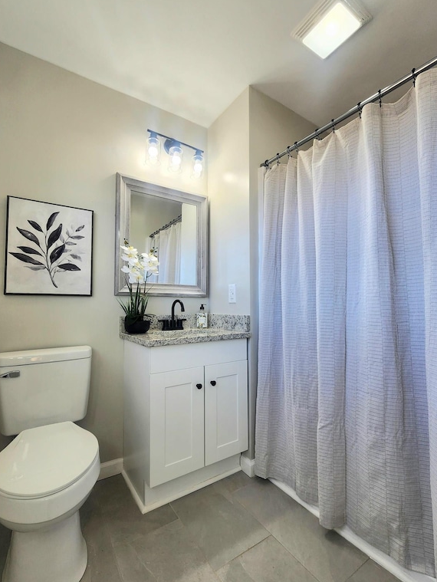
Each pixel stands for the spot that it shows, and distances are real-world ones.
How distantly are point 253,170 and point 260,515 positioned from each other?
6.50 ft

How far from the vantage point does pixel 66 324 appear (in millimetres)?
1453

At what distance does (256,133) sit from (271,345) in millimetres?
1417

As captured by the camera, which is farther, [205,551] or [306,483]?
[306,483]

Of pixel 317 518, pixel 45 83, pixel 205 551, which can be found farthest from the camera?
pixel 45 83

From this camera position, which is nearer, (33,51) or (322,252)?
(322,252)

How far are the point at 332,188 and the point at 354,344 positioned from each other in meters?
0.75

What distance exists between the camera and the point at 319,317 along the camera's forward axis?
121 cm

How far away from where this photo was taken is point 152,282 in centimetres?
176

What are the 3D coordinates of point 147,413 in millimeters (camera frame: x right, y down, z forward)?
(-362, 625, 1248)

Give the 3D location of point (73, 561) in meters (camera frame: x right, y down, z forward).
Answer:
(-0.57, 1.07, 0.94)

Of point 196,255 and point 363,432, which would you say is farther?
point 196,255

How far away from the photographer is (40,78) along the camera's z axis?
1493 millimetres

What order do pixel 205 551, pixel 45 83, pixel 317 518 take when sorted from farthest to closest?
pixel 45 83 > pixel 317 518 > pixel 205 551

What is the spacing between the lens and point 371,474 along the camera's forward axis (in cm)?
103

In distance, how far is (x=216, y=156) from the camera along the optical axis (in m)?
2.01

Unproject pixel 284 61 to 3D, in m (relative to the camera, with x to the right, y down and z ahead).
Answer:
(0.40, -1.39, 1.58)

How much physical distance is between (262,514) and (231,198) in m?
1.89

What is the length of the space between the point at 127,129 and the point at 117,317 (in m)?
1.31

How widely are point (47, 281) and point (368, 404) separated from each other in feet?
5.64

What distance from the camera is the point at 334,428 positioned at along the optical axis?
1.14 meters

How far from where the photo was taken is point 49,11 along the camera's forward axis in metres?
1.28

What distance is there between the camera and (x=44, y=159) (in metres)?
1.46
